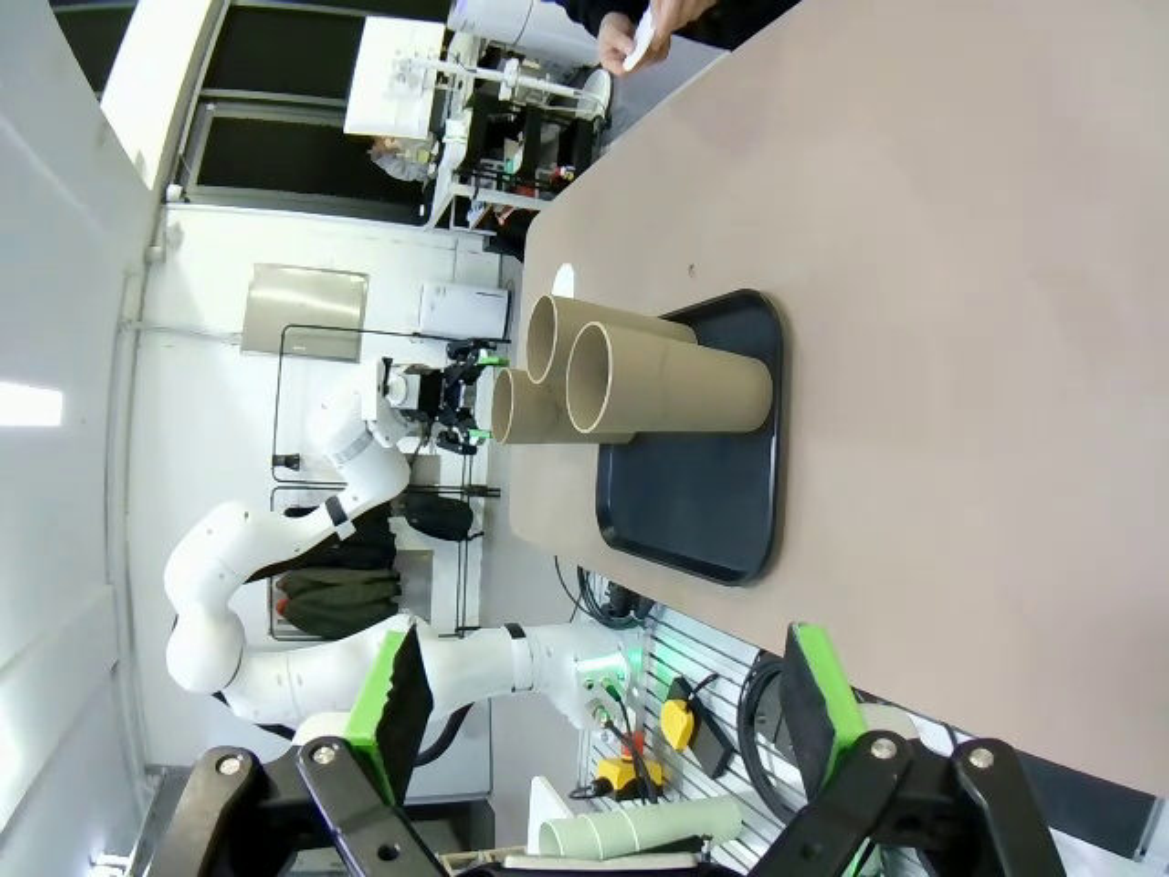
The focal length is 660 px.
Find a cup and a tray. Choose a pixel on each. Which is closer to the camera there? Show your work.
Cup: pixel (634, 382), depth ≈ 47.9 cm
Tray: pixel (687, 501), depth ≈ 65.8 cm
Depths: 47.9 < 65.8
Closer to the camera: cup
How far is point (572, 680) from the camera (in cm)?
100.9
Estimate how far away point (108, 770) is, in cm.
297.8
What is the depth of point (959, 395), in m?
0.370
